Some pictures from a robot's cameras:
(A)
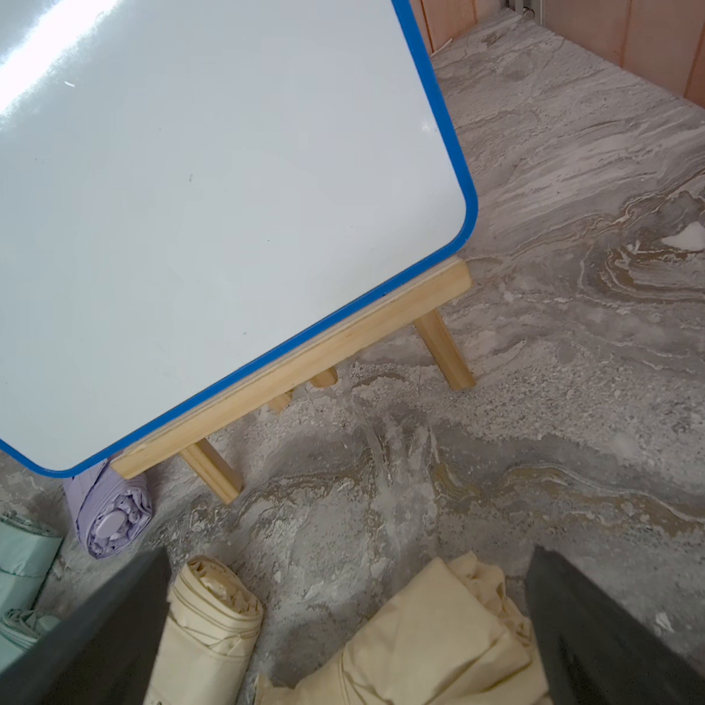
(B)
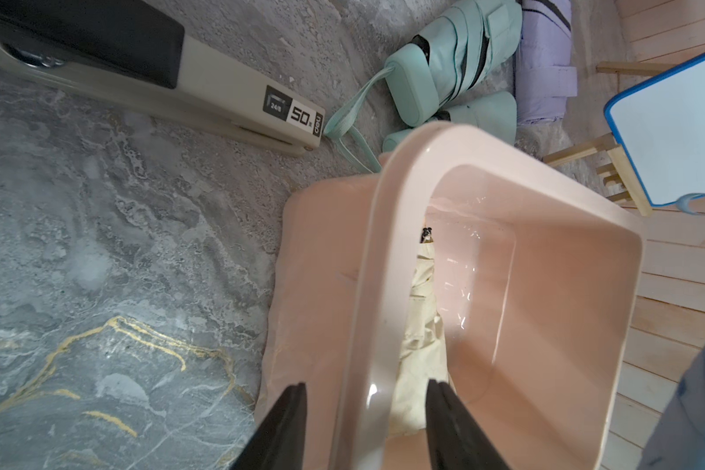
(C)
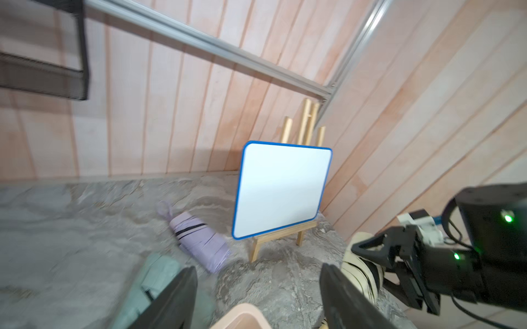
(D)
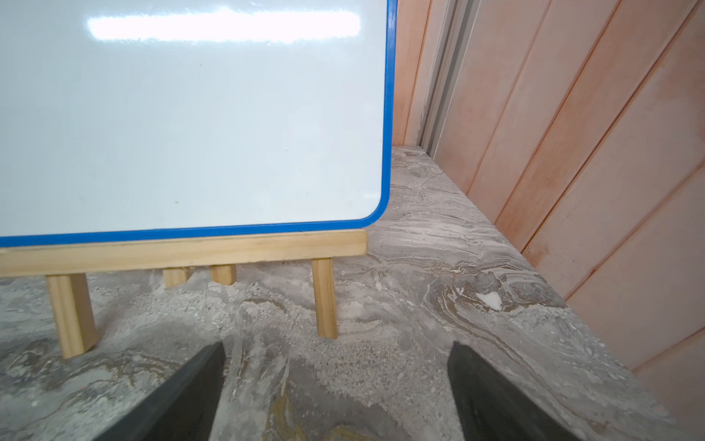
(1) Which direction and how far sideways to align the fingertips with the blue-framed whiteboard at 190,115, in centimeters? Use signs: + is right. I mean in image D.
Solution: -8.7
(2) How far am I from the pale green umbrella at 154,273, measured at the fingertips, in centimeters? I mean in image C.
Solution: 33.5
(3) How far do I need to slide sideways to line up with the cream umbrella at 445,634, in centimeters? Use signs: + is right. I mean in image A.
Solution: +3.7
